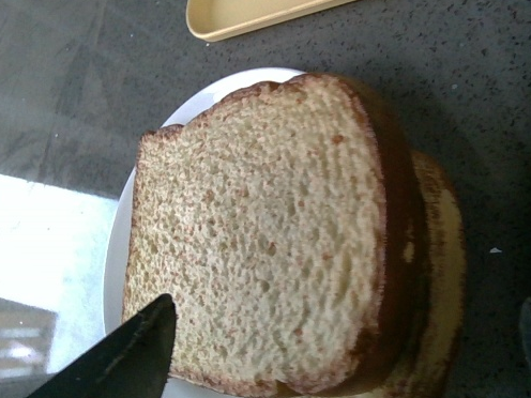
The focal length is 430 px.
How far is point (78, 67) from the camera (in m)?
0.434
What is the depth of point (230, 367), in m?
0.134
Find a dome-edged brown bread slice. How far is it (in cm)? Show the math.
Position in the image: (277, 212)
Opposite edges: (274, 83), (274, 396)
Apparent span = 396 - 83 = 313 px
True span ≈ 10.0 cm
Depth = focal length × true span / apparent span = 430 × 10.0 / 313 = 13.7 cm
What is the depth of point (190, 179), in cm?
17.3
